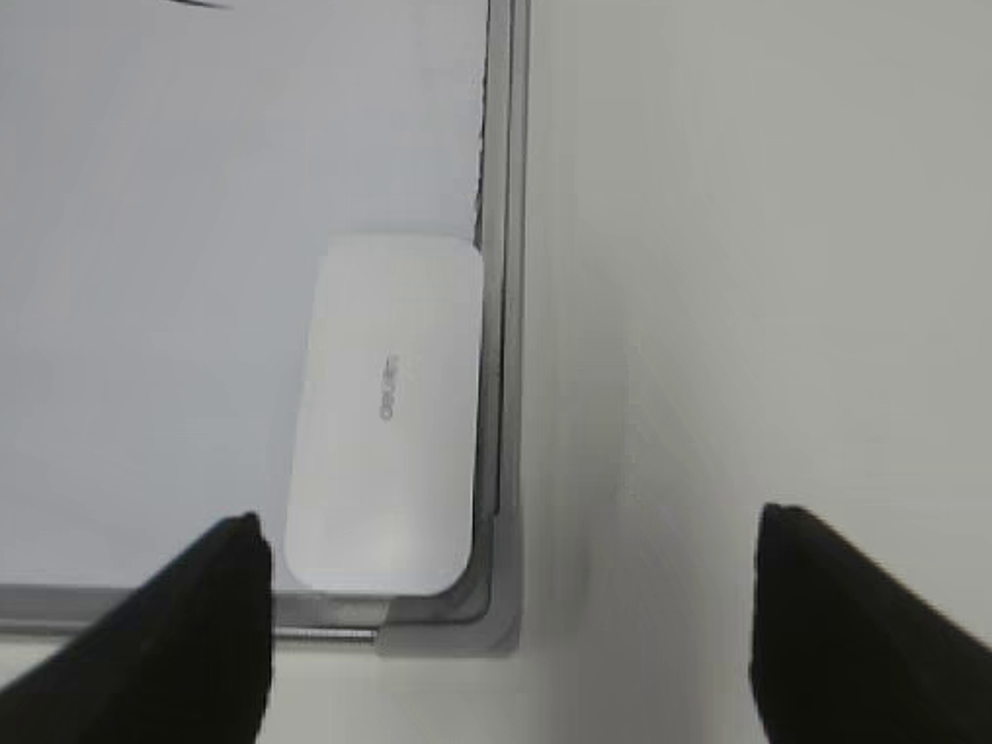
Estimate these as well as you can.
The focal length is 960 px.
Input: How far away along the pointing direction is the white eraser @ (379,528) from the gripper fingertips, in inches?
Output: 6.6 in.
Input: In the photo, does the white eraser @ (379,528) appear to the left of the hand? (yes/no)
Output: Yes.
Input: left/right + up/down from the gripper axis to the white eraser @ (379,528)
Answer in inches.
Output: Left 1.6 in, down 4.0 in.
